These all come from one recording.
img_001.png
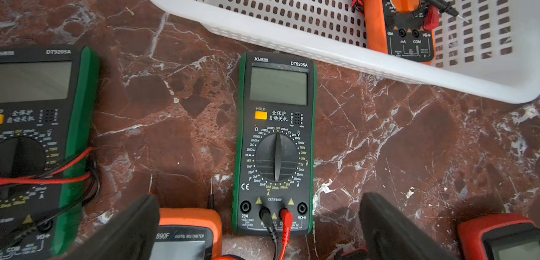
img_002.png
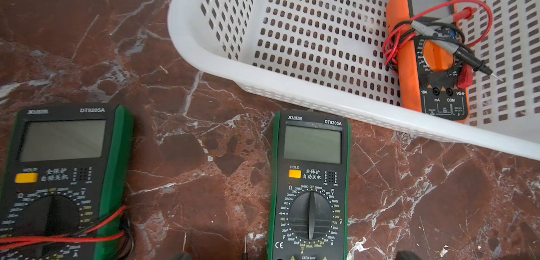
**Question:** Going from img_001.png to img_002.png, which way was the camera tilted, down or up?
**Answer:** Up.

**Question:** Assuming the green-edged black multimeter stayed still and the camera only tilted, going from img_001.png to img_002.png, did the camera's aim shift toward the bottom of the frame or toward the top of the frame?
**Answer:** Toward the top of the frame.

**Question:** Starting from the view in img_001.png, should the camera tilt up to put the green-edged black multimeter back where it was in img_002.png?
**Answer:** Yes.

